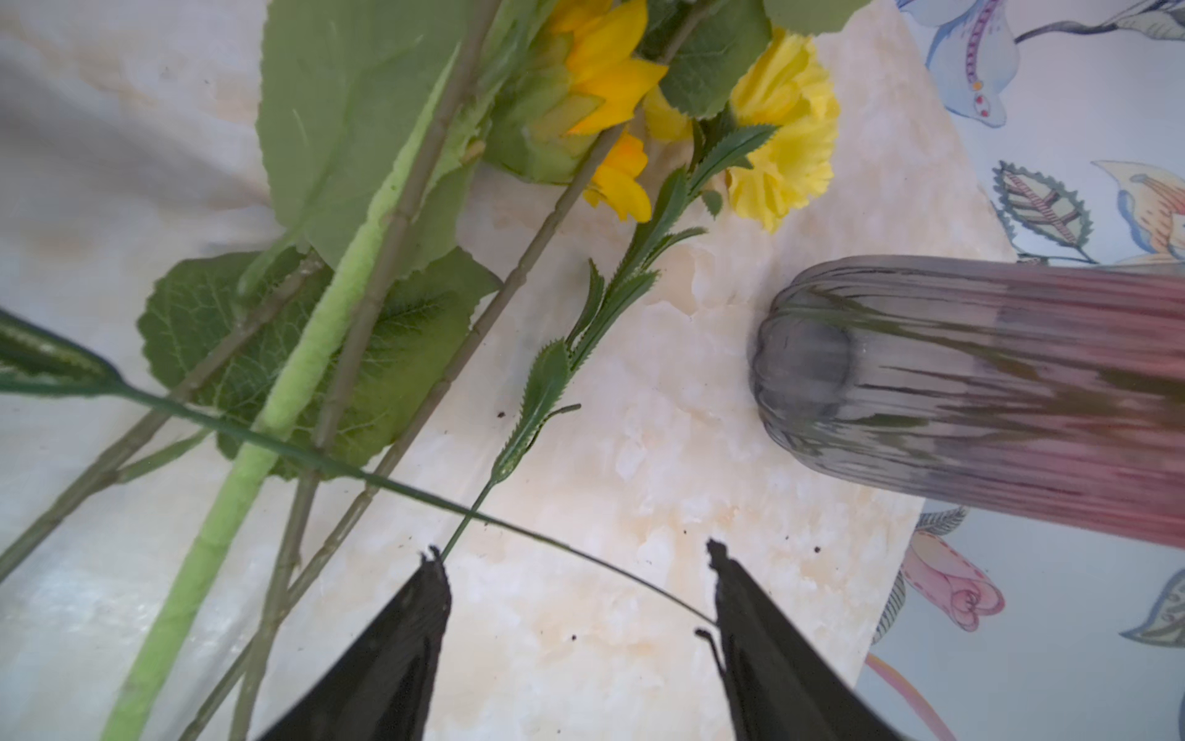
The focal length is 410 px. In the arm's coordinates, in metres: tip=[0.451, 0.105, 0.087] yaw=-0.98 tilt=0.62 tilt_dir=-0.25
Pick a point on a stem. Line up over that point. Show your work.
Stem: pixel (191, 384)
Going straight down, the gripper lands at: (492, 482)
Offset right in the image ≈ -0.080 m
Offset up in the image ≈ 0.044 m
Image right, in the arm's axes = (cos(yaw), sin(yaw)) = (cos(-0.98), sin(-0.98)) = (0.557, -0.830)
Image up, in the arm's axes = (-sin(yaw), cos(yaw)) = (0.830, 0.557)
Move = offset right · image right + offset up · image up = -0.080 · (0.557, -0.830) + 0.044 · (0.830, 0.557) = (-0.008, 0.091) m
Goal = tip + move = (0.451, 0.105) + (-0.008, 0.091) = (0.443, 0.196) m
Length of the move = √((-0.008)² + 0.091²) = 0.091 m
Lined up to begin with (within 0.02 m)? 0.091 ≥ 0.02, so no
